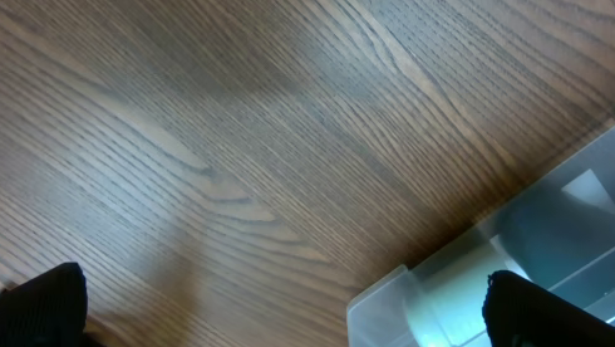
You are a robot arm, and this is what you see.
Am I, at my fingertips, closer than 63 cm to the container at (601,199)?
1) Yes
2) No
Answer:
1) Yes
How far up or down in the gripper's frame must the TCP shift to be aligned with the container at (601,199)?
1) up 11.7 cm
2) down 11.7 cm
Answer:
2) down 11.7 cm
